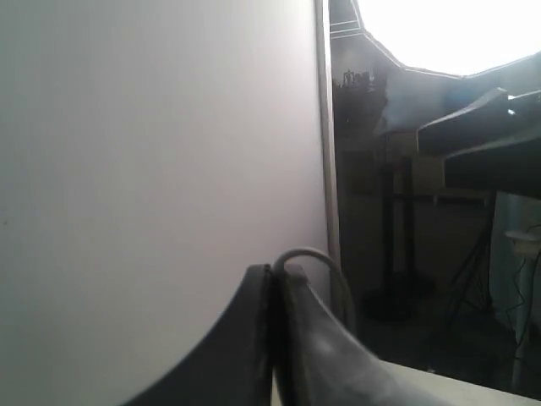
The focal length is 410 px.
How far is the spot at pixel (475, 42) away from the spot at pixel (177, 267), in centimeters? 126.8
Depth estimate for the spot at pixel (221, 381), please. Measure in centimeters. 6.4
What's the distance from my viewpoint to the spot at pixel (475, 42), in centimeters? 144.7
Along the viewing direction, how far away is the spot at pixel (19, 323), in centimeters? 55.0
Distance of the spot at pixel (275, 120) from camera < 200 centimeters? yes
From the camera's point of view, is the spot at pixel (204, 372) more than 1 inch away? yes
